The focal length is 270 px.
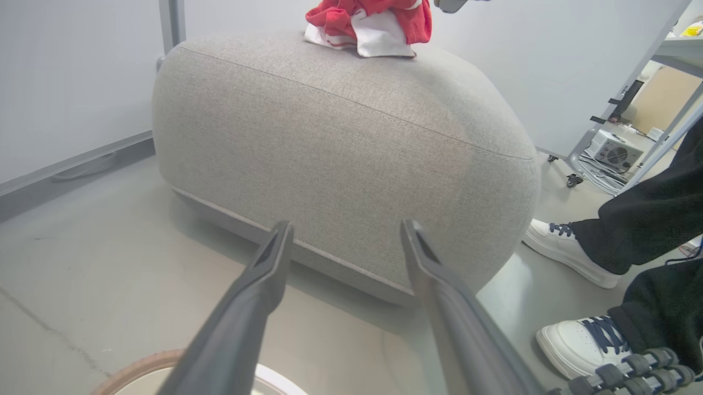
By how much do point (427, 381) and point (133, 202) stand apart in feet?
2.00

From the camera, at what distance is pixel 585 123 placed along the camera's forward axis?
1.09 metres

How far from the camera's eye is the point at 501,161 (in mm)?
284

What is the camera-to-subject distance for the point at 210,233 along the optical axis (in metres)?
0.50

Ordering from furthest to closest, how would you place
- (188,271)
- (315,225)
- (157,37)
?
(157,37), (188,271), (315,225)

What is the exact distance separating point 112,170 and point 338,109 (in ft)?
1.89

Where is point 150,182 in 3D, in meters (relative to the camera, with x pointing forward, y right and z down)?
(0.573, -0.431, -0.016)

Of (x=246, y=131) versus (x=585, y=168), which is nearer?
(x=246, y=131)

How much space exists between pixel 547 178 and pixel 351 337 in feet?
3.77

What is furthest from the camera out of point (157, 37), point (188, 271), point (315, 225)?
point (157, 37)

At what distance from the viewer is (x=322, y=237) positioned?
36.6 centimetres

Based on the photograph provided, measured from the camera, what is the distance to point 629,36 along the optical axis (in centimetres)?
90.1

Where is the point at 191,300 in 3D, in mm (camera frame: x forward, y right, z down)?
(395, -234, 165)

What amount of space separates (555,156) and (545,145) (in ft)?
0.25

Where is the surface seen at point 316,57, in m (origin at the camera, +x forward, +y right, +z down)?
(0.341, -0.042, -0.169)

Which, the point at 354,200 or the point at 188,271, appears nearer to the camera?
the point at 354,200

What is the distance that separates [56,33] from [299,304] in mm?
591

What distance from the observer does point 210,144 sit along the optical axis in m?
0.35

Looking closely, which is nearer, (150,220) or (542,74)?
(150,220)

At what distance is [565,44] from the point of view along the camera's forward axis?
0.98 m

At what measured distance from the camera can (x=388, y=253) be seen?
34.2 centimetres

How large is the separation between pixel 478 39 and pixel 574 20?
0.33 meters

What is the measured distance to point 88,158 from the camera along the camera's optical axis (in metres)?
0.54
